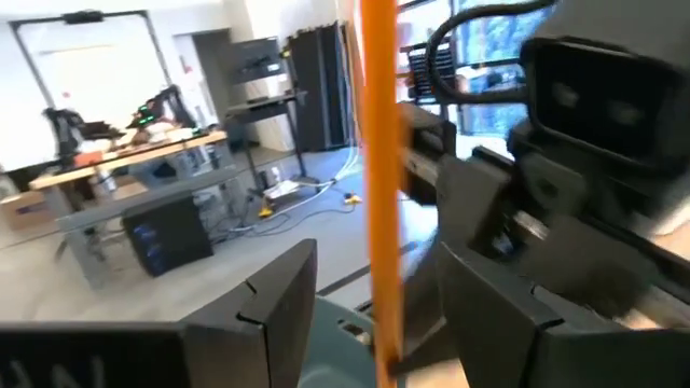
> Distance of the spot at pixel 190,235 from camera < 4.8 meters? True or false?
True
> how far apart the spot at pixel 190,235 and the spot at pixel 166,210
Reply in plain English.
Between the spot at pixel 190,235 and the spot at pixel 166,210, the distance is 0.25 meters.
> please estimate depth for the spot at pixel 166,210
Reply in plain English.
The picture puts the spot at pixel 166,210 at a depth of 2.57 meters.
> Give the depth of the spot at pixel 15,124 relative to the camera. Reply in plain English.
The spot at pixel 15,124 is at a depth of 2.89 meters.
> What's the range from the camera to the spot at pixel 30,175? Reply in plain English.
The range from the camera to the spot at pixel 30,175 is 3.00 meters.
